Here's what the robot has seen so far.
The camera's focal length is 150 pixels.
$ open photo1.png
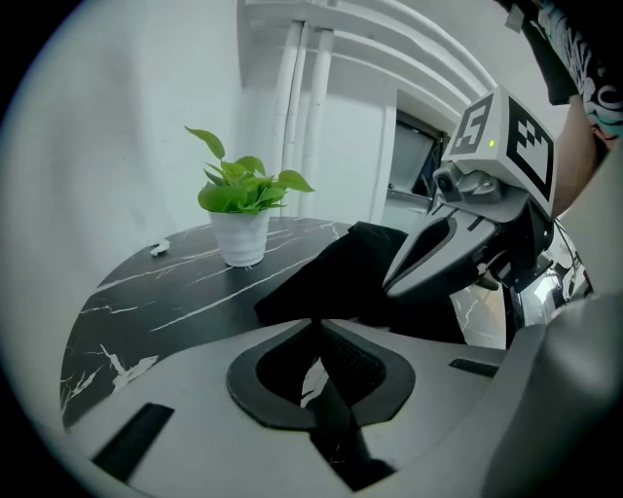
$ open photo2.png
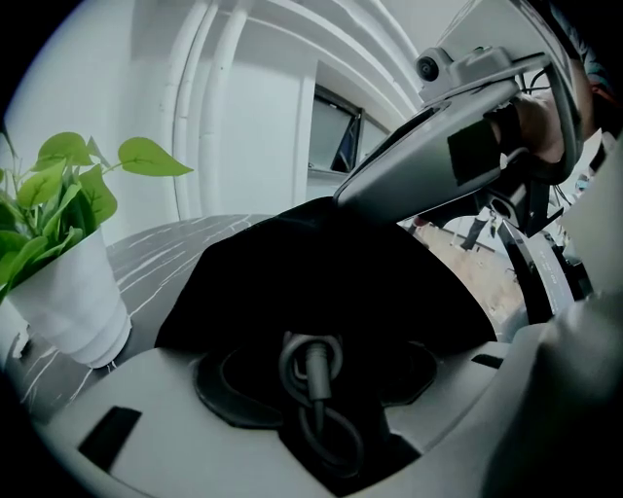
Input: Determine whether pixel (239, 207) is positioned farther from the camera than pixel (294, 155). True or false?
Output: False
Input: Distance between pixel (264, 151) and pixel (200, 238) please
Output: Roughly 72.6cm.
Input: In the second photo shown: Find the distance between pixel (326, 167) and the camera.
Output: About 157.4cm.
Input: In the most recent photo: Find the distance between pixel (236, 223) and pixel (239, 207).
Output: About 47.1cm, straight-line.
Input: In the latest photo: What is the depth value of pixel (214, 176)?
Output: The camera is 51.0cm from pixel (214, 176).
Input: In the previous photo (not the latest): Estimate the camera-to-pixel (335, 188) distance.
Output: 96.3cm from the camera.
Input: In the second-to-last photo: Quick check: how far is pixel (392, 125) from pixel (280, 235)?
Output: Estimated: 120.9cm.
